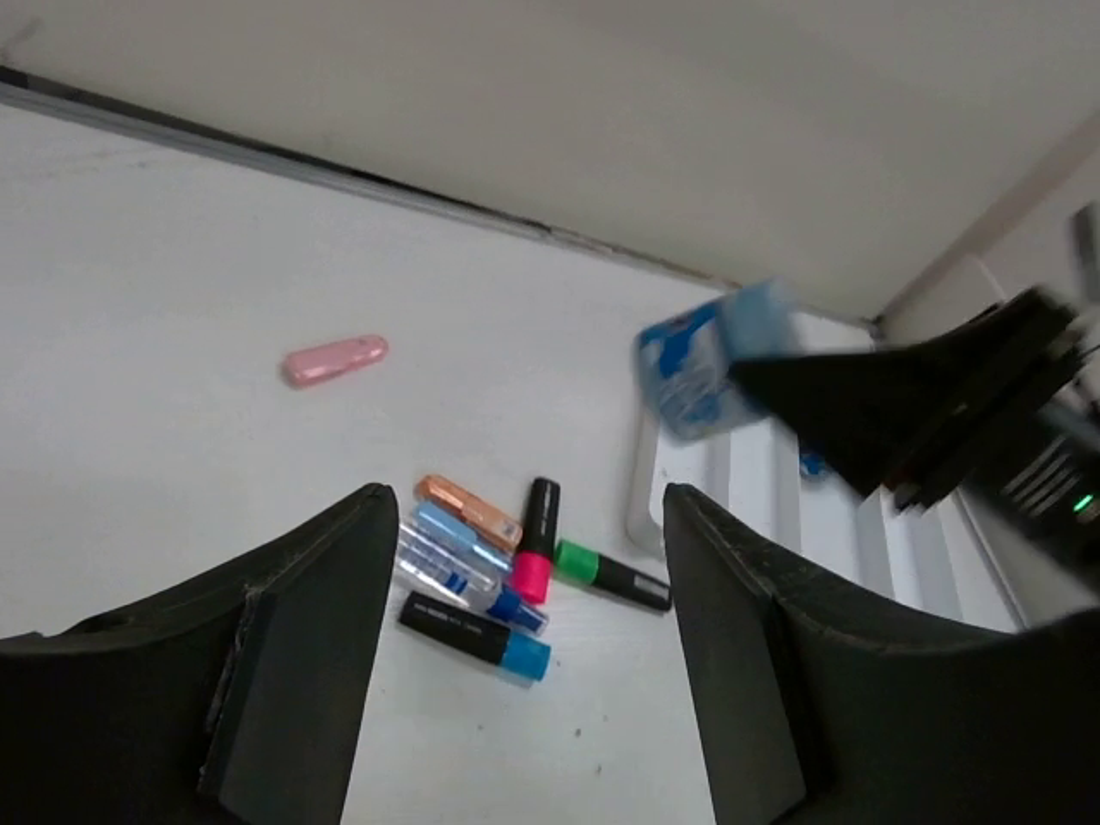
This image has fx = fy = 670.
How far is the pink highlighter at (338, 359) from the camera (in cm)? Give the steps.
Physical span ≈ 8.4 cm
Opposite edges: (286, 372), (388, 347)
Span in the image = √((388 − 286)² + (372 − 347)²) = 105 px
Depth = focal length × physical span / span in the image = 670 × 8.4 / 105 = 53.6 cm
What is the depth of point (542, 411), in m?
0.598
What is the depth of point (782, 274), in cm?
89.7
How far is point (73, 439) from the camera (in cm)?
41.3
